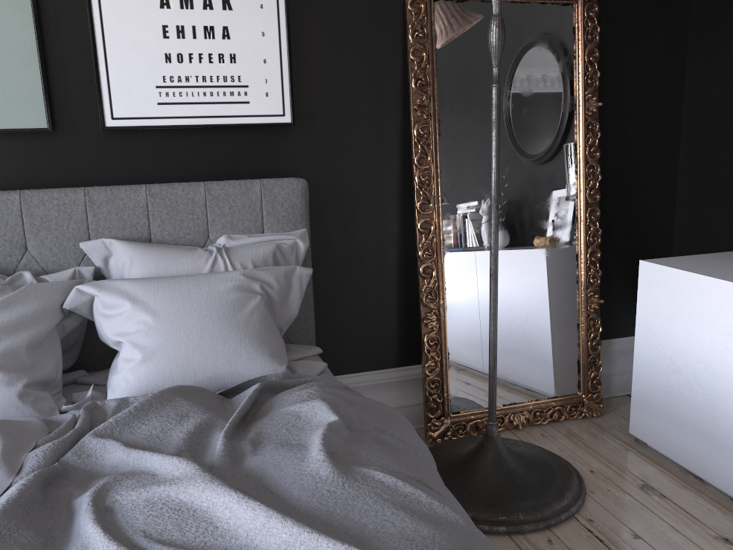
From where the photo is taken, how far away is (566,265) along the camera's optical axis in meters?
3.31

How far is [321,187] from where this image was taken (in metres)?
3.03

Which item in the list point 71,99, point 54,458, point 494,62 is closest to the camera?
point 54,458

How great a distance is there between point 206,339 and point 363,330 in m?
1.13

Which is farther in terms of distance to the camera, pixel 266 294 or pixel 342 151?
pixel 342 151

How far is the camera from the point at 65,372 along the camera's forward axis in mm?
2682

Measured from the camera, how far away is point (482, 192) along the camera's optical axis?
314 centimetres

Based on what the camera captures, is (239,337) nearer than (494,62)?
Yes

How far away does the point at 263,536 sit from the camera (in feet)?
4.26

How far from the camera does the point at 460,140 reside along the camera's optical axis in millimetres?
3085

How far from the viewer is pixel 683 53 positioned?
3.45m

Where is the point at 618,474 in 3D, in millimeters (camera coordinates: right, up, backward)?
(1091, -865, -2839)

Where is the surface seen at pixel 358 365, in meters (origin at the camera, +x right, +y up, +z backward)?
(-0.04, -0.45, -3.24)

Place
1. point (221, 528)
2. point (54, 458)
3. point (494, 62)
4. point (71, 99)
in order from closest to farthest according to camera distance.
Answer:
1. point (221, 528)
2. point (54, 458)
3. point (494, 62)
4. point (71, 99)

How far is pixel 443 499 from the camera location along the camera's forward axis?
1.60 metres

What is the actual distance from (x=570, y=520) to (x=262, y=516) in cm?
162

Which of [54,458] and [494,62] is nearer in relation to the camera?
[54,458]

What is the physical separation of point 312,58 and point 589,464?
218 cm

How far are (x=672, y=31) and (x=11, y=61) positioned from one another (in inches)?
121

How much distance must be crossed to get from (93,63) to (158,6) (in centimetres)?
35

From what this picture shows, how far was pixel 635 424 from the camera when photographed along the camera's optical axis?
10.1 feet

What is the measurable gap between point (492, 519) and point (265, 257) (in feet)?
4.43

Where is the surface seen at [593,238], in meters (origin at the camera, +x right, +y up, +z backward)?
(1.15, 0.18, -3.34)
